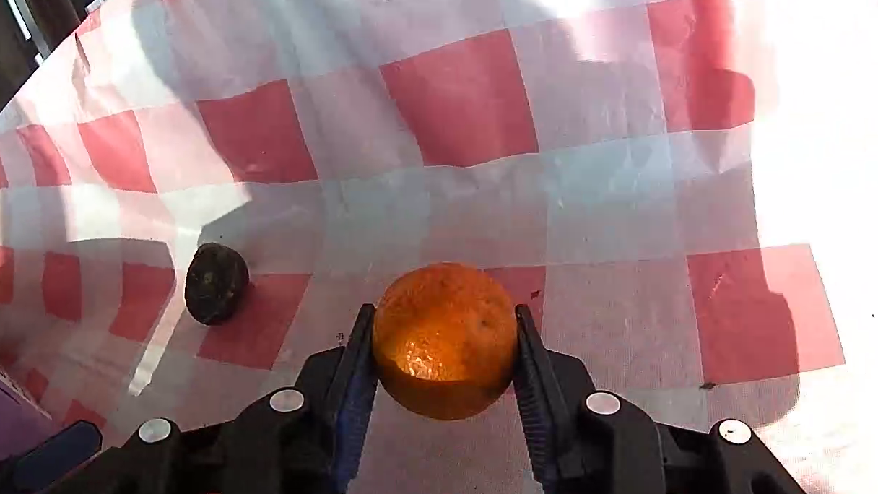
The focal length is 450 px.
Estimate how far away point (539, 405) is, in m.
0.081
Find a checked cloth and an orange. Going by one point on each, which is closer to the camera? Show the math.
Checked cloth: at (587, 178), depth: about 19.7 cm
Orange: at (444, 340), depth: about 9.8 cm
Compare the depths: 9.8 < 19.7
Closer: orange
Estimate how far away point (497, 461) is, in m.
0.125
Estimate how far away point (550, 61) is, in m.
0.184
